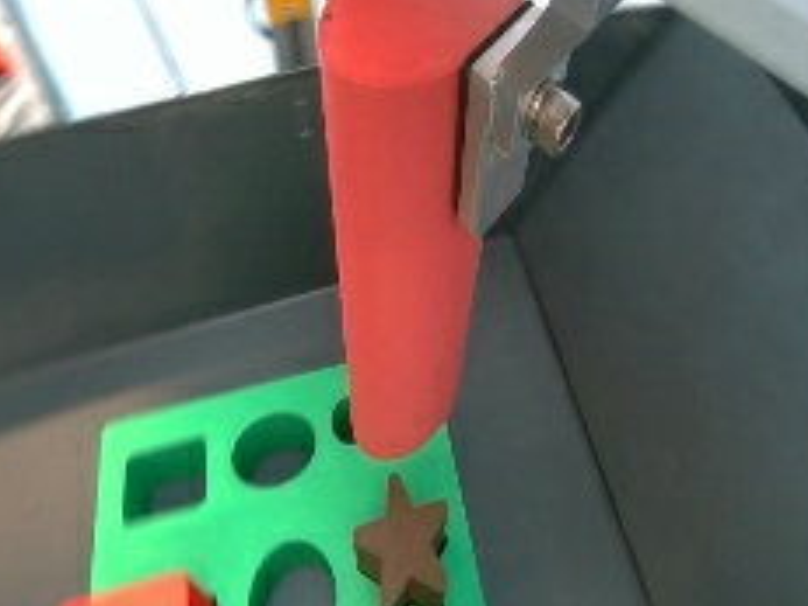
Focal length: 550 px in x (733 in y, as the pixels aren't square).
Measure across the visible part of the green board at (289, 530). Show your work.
True size: about 23.2 cm
Edges: (96, 530), (466, 530)
Apparent size = 466 - 96 = 370 px
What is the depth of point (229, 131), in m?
0.394
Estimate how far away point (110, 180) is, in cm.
38.6
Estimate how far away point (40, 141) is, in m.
0.360
